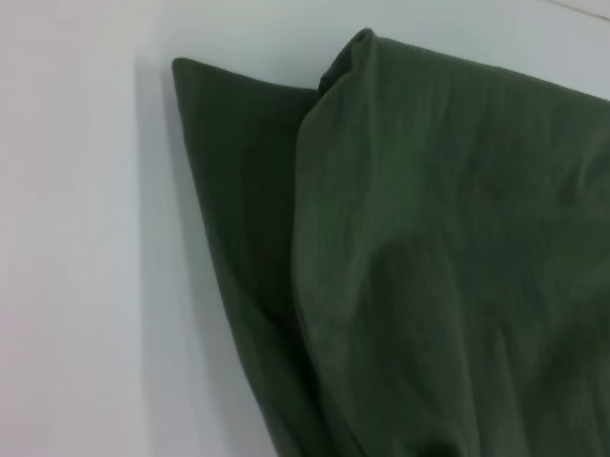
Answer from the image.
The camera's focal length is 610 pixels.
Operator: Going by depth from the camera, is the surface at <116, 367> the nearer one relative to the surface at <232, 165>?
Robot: Yes
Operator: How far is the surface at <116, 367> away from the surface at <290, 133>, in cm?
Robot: 11.7
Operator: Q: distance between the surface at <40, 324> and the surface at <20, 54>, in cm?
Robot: 10.2
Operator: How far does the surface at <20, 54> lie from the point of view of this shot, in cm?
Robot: 22.6
